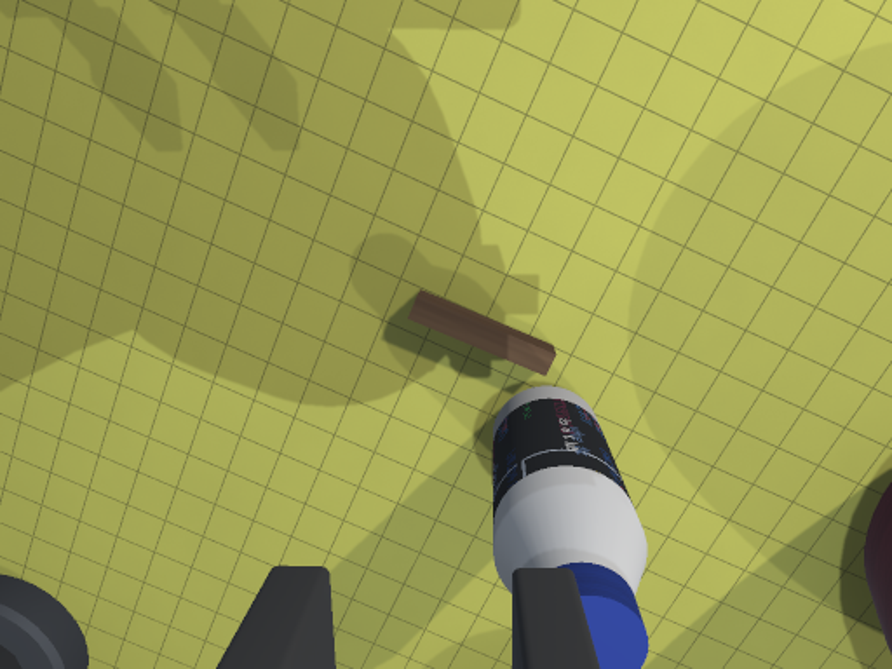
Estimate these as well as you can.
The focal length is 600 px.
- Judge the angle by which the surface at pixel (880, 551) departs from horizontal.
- 72 deg
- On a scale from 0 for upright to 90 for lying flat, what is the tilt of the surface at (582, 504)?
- 24 deg
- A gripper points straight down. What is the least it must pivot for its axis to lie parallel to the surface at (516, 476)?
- 0 deg
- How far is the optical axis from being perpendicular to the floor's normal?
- 74 deg
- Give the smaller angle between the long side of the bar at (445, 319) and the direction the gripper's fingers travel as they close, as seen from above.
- 24 deg
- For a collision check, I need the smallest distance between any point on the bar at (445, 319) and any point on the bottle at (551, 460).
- 0.01 m
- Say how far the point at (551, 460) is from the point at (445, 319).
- 0.08 m
